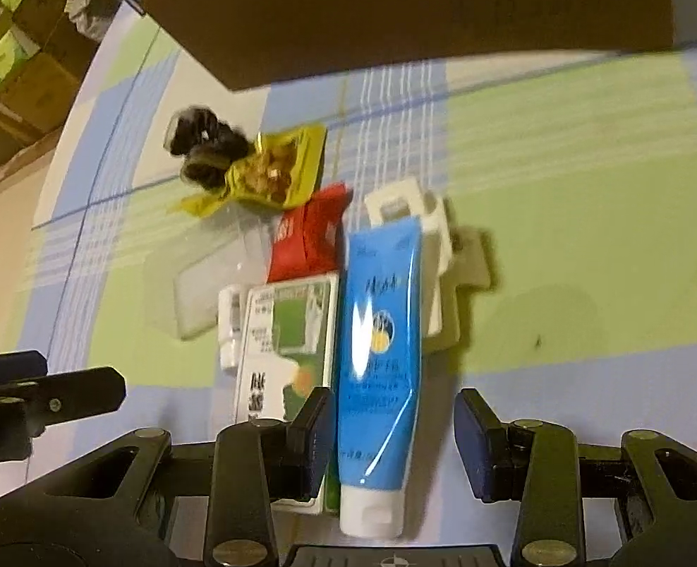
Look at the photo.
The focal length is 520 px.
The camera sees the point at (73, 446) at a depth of 0.363 m.
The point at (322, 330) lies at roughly 0.249 m from the camera.
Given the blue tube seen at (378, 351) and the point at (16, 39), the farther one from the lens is the point at (16, 39).
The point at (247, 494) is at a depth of 0.072 m.
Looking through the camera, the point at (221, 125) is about 0.372 m away.
